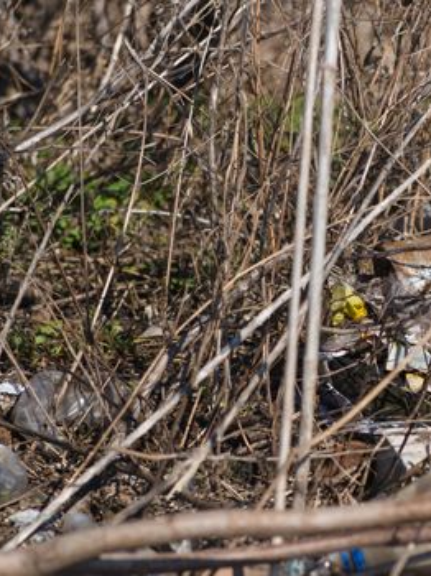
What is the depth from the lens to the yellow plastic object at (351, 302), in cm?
795.3
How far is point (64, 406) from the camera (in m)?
7.687
